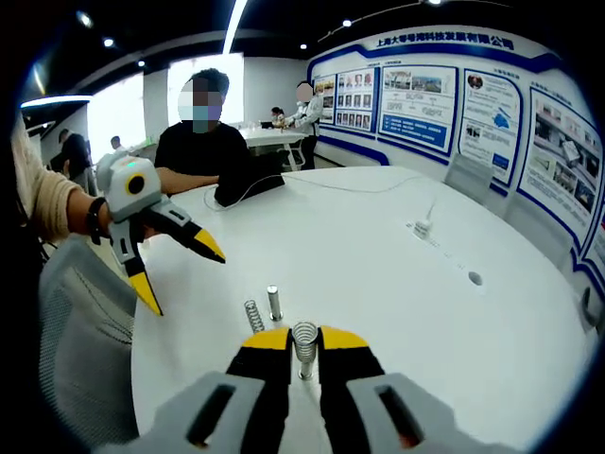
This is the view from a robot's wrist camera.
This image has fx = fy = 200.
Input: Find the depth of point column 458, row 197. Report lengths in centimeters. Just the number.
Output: 67.4
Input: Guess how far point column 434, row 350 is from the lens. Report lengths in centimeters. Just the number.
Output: 18.6
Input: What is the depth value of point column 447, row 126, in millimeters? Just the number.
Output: 1447
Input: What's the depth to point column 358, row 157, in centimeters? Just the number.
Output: 296.4
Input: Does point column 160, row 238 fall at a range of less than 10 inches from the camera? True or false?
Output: false
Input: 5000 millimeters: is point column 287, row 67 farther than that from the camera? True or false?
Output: false
